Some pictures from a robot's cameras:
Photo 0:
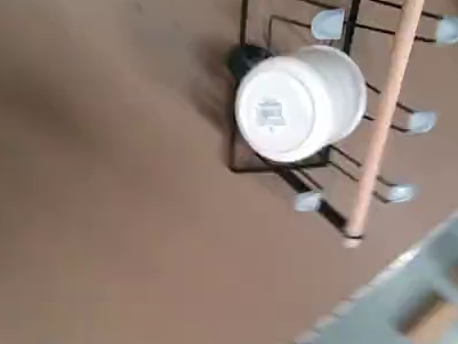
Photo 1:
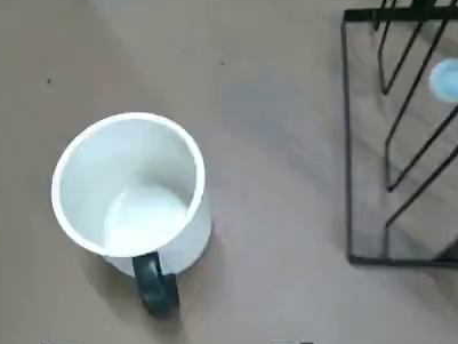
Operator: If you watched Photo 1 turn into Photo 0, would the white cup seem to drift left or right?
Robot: right
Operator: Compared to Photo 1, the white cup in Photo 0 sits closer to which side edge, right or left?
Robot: right
